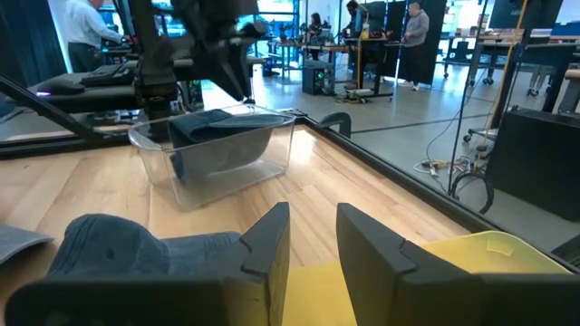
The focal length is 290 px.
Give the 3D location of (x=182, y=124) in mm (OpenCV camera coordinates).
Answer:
(-164, -61, 457)

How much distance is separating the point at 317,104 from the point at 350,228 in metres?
4.532

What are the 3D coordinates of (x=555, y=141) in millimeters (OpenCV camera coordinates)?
(1638, -137, 1788)

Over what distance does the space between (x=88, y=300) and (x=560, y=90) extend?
3171mm

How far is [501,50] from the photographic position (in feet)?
8.885

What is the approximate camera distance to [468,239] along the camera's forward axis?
10.51 inches

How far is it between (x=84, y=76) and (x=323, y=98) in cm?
412.2

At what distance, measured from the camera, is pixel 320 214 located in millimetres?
421

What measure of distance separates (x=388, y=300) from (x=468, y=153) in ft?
10.990

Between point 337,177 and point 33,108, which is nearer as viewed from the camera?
point 337,177

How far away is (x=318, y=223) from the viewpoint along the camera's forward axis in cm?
40.0

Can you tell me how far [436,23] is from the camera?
4.211m

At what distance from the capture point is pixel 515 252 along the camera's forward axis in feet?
0.850

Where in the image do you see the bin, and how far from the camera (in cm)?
(217, 148), 43.1 cm

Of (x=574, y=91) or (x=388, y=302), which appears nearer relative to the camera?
(x=388, y=302)

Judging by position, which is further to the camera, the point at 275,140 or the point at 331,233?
the point at 275,140

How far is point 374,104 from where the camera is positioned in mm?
4560

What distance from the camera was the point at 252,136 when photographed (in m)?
0.461
